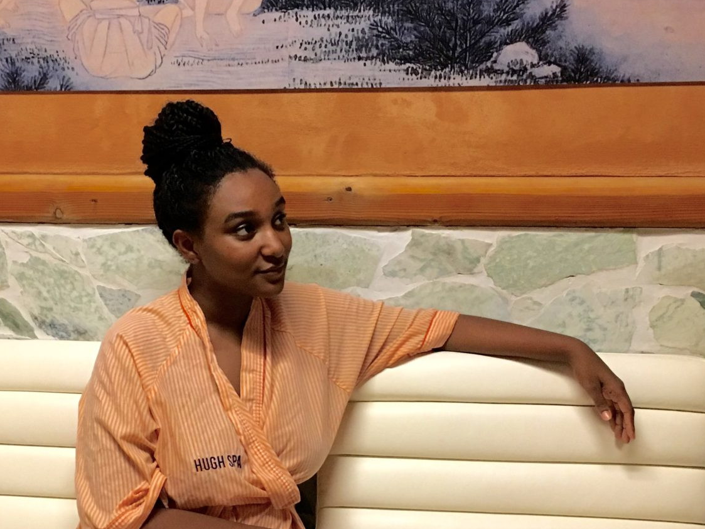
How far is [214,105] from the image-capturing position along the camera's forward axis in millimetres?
1951

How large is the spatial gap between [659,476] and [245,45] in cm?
119

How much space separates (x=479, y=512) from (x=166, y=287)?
83 cm

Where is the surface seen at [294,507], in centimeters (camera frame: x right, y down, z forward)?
(-12, 51, 189)

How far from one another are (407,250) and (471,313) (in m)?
0.20

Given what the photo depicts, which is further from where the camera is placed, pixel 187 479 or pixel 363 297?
pixel 363 297

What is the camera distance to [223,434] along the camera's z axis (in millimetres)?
1591

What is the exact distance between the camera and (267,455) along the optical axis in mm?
1608

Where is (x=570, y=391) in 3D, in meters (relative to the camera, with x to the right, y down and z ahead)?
(0.42, 0.25, 1.80)

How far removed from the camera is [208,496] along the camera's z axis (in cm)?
159

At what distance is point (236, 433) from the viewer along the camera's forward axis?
160cm

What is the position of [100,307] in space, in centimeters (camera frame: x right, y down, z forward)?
(-57, 10, 204)

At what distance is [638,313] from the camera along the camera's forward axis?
78.7 inches

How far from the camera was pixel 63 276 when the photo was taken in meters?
2.02

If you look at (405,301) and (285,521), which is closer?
(285,521)

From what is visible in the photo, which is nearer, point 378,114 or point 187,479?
point 187,479

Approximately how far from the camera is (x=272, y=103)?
6.39 ft

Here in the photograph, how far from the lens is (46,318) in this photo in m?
2.04

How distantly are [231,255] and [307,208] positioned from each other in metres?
0.42

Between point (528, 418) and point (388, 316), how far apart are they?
342 mm

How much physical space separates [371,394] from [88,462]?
0.57 metres
